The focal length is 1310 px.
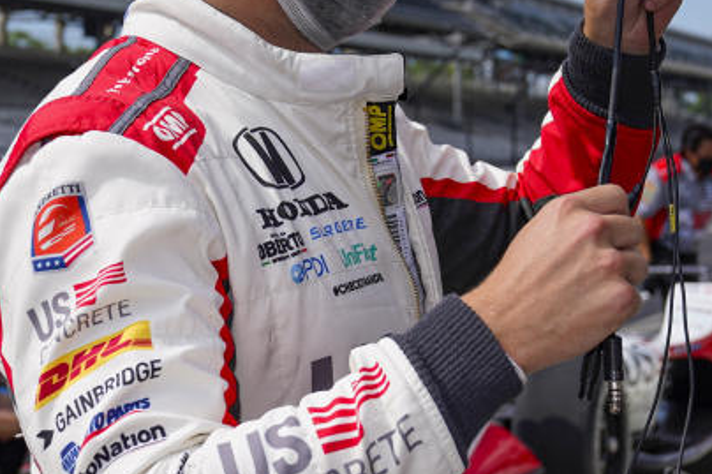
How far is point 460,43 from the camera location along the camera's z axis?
47919 millimetres

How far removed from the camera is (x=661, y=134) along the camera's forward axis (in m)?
1.72

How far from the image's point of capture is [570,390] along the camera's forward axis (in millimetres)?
5235

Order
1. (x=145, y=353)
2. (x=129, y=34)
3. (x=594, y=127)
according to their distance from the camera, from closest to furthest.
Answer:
(x=145, y=353) → (x=129, y=34) → (x=594, y=127)

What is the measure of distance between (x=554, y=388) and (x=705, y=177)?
4.63m

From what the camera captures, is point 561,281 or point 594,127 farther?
point 594,127

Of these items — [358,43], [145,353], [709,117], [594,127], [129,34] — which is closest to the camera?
[145,353]

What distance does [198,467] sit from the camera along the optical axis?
1.16 meters

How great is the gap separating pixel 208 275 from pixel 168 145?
0.47 feet

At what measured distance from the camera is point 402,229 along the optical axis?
1.57 meters

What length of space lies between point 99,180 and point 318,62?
32 cm

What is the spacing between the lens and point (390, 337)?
4.09ft

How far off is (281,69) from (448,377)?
442 millimetres

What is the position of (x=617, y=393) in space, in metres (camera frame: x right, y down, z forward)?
(0.29, 0.17, 1.46)

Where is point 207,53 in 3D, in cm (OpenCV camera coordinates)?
(-17, -21, 146)

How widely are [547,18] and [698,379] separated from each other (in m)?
56.9

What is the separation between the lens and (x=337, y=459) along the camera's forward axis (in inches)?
46.6

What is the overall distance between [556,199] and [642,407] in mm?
4616

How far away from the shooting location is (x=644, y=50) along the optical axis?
1.78 m

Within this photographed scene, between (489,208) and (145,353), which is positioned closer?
(145,353)

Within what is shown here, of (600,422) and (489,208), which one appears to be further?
(600,422)

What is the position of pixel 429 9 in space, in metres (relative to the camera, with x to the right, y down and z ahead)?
(2.85, -8.88, 50.95)

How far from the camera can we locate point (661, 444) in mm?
5698
